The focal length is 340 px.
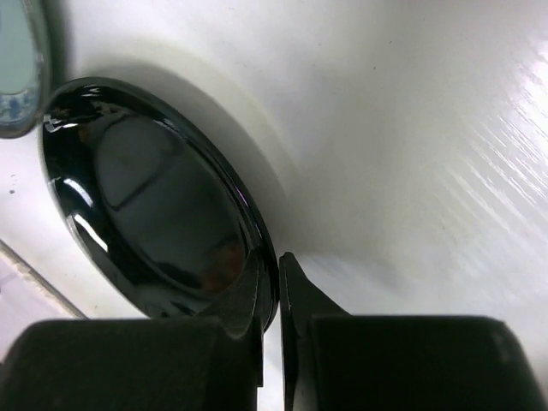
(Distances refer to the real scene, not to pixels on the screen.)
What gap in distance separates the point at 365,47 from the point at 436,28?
0.062 feet

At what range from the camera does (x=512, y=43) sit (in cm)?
8.2

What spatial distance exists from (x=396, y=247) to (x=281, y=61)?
7.8cm

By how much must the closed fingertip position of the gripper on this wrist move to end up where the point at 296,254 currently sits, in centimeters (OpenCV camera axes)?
(1.0, -0.1, 0.3)

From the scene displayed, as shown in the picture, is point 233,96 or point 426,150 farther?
point 233,96

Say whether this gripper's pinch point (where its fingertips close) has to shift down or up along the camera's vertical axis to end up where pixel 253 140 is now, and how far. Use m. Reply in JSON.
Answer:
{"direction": "up", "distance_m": 0.048}

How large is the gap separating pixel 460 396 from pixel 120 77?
16.1 cm

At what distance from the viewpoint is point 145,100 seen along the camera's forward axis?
13.3cm

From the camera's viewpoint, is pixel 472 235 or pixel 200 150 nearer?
pixel 472 235

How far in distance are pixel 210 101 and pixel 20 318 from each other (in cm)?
46.0

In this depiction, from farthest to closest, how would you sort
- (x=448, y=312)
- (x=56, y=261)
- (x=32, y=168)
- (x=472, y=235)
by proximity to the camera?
(x=56, y=261) → (x=32, y=168) → (x=448, y=312) → (x=472, y=235)

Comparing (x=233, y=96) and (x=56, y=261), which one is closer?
(x=233, y=96)

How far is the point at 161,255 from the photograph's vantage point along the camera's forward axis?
0.19 metres

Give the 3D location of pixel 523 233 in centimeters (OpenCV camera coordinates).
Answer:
(7.6, 0.7, 10.4)

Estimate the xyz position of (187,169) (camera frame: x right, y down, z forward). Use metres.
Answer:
(-0.040, -0.017, 0.145)

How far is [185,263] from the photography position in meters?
0.18

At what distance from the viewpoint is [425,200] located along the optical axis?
0.11 metres

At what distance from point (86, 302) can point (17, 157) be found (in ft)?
0.48

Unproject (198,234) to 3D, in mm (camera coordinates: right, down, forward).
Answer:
(-40, 12, 165)

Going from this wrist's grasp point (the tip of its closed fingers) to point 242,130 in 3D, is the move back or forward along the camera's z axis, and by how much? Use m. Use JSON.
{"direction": "back", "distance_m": 0.019}

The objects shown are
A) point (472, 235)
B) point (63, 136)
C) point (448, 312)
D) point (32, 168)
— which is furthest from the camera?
point (32, 168)

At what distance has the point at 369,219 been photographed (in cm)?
12.6

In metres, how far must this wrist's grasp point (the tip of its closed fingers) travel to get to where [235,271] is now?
0.03

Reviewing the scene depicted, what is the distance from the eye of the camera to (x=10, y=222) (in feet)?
0.94

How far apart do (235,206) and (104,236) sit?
0.336 feet

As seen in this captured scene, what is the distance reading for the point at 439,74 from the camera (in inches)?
3.62

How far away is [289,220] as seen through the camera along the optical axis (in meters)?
0.14
